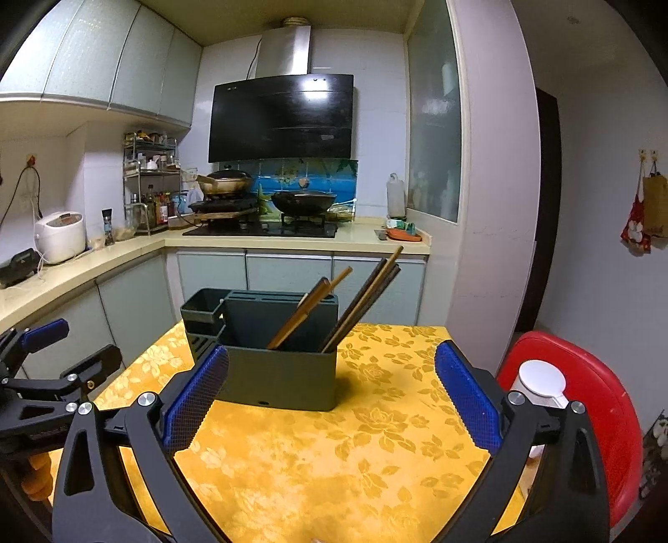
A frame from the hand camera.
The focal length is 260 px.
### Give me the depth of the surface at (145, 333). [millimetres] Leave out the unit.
906

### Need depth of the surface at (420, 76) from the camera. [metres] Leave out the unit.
0.99

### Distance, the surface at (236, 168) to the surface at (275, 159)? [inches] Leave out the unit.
10

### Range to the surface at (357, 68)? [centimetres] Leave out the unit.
121

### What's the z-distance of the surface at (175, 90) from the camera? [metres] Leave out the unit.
1.06

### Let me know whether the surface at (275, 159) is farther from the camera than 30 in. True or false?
true

